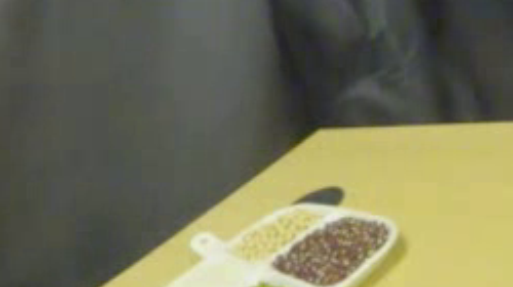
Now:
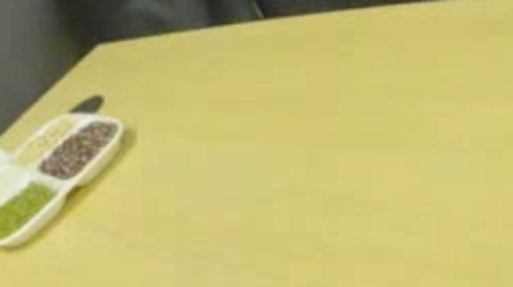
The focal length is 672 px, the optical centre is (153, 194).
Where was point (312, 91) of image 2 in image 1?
out of view
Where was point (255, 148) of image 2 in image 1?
out of view
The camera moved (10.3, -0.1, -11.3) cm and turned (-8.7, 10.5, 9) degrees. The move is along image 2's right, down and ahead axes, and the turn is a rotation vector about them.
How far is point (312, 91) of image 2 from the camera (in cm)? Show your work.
In image 1: out of view, so can't triangulate
Estimated depth ~ 49.5 cm
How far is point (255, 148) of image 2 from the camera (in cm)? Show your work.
In image 1: out of view, so can't triangulate
Estimated depth ~ 47.5 cm
